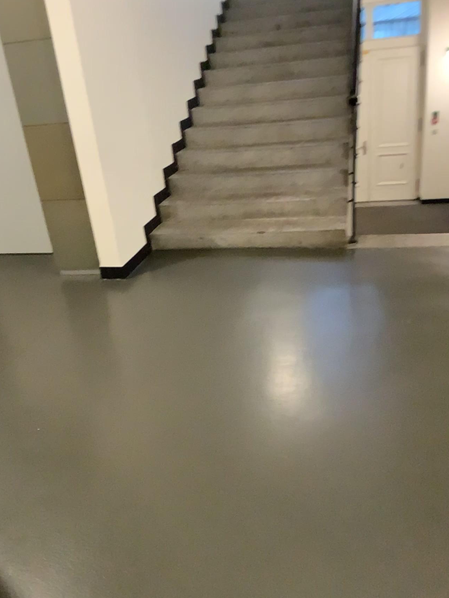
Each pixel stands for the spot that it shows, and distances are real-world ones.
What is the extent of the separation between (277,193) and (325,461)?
282cm

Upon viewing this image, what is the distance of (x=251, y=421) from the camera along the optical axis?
2.34 m

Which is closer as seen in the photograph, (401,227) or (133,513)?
(133,513)

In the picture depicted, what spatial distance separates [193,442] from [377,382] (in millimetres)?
870

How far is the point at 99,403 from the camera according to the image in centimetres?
255

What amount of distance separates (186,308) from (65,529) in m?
1.66

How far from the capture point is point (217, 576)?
1686 millimetres

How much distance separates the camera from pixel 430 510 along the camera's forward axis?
182cm

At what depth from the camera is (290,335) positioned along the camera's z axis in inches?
116

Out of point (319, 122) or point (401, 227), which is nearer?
point (401, 227)

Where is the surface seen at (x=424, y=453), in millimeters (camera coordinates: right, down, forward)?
(738, 568, 2056)

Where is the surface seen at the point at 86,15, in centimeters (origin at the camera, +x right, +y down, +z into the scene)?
(-84, -172, 332)

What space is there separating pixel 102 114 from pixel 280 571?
2954 millimetres

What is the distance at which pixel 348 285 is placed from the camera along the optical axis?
3.43 m

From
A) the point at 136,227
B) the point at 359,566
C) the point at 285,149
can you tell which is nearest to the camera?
the point at 359,566

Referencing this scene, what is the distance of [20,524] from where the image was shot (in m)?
1.94

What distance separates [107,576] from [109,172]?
2.70 meters

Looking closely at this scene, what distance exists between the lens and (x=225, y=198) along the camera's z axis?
15.0 feet

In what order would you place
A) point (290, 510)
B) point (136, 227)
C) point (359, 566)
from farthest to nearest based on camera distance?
point (136, 227) → point (290, 510) → point (359, 566)

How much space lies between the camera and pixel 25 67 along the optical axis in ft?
11.6

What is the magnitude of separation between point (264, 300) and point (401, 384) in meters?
1.10

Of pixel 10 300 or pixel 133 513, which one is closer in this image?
pixel 133 513

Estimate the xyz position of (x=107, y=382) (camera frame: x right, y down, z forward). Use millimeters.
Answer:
(-568, 404, 2706)
